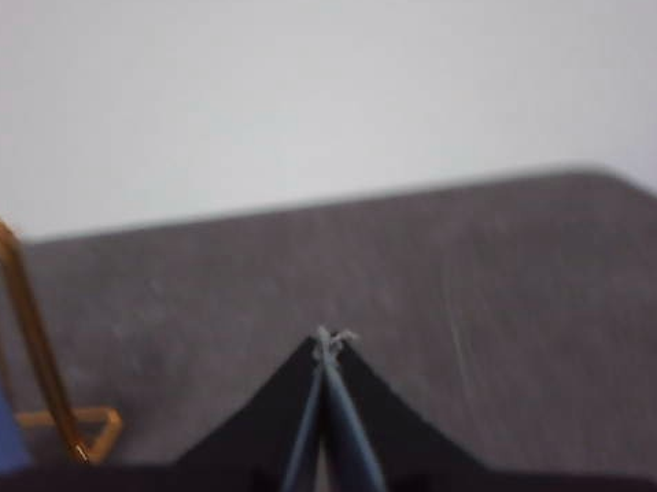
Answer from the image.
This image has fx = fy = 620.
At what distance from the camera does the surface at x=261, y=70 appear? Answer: It's roughly 0.720 m from the lens.
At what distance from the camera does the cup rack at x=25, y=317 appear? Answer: It's roughly 0.315 m from the lens.
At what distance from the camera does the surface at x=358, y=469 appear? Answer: It's roughly 0.091 m from the lens.
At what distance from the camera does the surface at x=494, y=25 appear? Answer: It's roughly 0.716 m from the lens.
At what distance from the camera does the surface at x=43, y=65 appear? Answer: It's roughly 0.694 m from the lens.
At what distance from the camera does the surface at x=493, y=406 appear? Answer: It's roughly 0.391 m from the lens.
